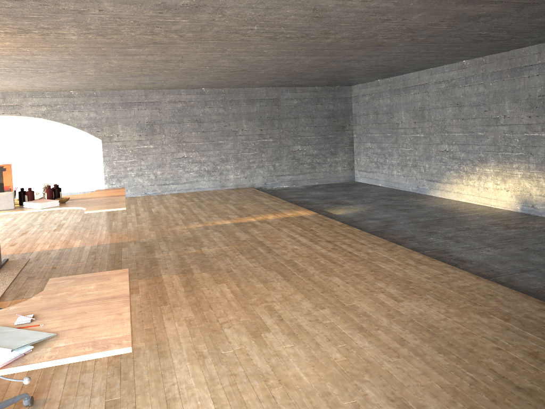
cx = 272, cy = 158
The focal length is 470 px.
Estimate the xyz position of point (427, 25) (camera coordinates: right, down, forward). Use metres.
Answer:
(1.75, -1.50, 5.31)

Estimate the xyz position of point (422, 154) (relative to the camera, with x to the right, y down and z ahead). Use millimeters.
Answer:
(3169, -98, 9936)

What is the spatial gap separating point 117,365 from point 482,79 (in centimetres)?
746

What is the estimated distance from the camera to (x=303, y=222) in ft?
23.4

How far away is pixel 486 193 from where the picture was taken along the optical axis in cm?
825

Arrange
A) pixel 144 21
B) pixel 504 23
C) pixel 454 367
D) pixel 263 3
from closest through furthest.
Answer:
1. pixel 454 367
2. pixel 263 3
3. pixel 144 21
4. pixel 504 23

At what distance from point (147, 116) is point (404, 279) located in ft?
27.3

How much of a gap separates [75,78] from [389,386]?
773cm

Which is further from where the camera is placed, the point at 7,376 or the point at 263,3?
the point at 263,3

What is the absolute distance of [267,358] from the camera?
9.64 feet

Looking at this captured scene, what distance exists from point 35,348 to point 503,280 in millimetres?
4108

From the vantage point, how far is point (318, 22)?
4889 millimetres

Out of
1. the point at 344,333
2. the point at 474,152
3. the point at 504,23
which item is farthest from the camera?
the point at 474,152

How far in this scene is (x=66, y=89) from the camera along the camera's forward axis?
10284mm

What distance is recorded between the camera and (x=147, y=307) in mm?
3903

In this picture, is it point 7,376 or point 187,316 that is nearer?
point 7,376

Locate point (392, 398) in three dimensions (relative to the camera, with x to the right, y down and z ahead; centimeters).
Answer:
(62, 125, 244)

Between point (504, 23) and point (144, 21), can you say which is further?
point (504, 23)

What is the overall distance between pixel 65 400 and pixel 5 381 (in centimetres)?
52

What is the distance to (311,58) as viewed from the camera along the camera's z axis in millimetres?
7408

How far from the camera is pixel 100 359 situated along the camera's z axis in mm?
3030

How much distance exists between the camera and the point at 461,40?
635 cm

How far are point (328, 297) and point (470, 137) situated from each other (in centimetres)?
576
